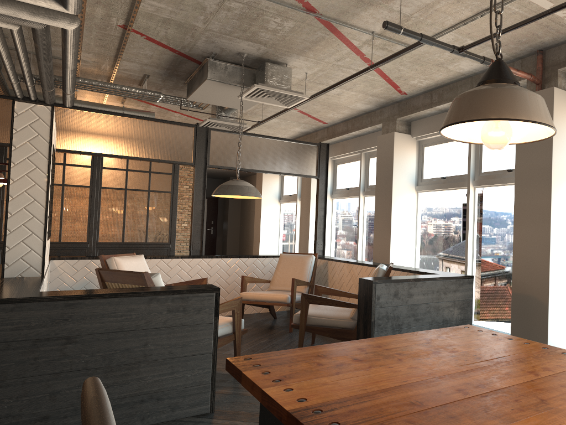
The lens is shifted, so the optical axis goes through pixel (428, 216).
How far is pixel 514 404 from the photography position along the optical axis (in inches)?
48.6

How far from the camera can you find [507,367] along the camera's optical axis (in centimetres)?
157

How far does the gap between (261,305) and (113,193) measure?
3260 millimetres

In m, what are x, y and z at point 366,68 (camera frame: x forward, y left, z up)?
(4.35, 0.59, 1.40)

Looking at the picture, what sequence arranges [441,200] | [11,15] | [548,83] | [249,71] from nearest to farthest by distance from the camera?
1. [11,15]
2. [548,83]
3. [249,71]
4. [441,200]

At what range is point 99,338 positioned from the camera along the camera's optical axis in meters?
2.68

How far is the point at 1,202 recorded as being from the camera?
6275mm

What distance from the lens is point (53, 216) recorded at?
664 cm

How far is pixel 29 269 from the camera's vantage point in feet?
11.1

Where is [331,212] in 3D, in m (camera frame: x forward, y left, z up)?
(9.09, 1.93, 0.10)

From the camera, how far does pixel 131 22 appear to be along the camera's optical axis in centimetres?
426

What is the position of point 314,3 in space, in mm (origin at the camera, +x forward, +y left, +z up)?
(3801, 953, 1763)

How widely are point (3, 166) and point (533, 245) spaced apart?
7.14 m

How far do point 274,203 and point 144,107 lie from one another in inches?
162

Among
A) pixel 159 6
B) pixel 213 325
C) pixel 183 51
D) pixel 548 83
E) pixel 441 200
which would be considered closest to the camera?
pixel 213 325

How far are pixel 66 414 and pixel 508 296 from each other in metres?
4.13

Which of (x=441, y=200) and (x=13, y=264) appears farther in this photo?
(x=441, y=200)

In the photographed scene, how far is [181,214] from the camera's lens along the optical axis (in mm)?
10982

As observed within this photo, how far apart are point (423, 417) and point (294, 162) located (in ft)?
23.5

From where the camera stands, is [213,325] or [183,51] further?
[183,51]

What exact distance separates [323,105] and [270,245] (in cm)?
525

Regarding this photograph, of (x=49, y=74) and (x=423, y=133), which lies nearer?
(x=49, y=74)

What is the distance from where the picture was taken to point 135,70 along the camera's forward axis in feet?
18.3
